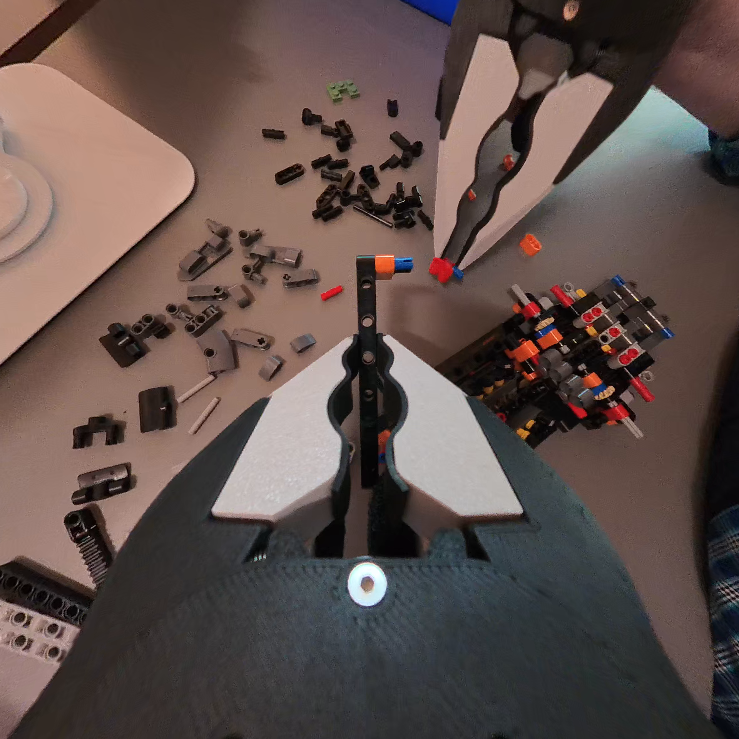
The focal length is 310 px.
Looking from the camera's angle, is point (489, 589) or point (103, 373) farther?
point (103, 373)

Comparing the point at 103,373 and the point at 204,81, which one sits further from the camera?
the point at 204,81

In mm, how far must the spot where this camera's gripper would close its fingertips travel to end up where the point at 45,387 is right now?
191

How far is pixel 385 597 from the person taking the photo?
0.048m

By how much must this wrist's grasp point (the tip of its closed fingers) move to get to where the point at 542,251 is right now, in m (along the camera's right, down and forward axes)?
(0.136, -0.078, 0.093)

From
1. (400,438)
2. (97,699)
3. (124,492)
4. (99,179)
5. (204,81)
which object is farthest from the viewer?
(204,81)

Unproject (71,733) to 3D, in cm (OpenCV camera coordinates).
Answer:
(-3.5, 4.3, 3.6)

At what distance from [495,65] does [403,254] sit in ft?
0.353

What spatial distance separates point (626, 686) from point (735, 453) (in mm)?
250

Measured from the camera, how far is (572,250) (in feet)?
0.815

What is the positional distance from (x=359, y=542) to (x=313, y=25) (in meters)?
0.420

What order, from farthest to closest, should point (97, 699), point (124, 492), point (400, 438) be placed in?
point (124, 492)
point (400, 438)
point (97, 699)

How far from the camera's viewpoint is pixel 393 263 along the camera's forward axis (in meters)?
0.130

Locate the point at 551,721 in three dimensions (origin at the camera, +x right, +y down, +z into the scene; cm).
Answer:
(2.2, 4.2, 3.7)

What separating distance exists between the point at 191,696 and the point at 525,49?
24.4cm

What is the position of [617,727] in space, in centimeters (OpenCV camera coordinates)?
(2.9, 4.2, 3.7)

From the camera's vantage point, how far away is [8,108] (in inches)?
8.50

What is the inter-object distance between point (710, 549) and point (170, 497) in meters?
0.293

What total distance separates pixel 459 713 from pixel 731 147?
1.356 ft

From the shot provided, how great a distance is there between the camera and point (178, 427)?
18.2cm

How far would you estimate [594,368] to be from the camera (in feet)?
0.634

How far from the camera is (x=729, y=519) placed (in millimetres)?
185

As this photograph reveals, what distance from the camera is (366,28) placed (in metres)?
0.284

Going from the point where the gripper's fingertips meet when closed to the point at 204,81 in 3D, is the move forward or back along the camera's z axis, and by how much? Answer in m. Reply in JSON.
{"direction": "forward", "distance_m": 0.096}

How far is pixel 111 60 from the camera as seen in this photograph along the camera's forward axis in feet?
0.792

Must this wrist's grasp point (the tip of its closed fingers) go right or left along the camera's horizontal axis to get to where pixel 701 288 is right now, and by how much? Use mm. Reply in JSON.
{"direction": "right", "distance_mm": 271}

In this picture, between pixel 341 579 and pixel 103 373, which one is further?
pixel 103 373
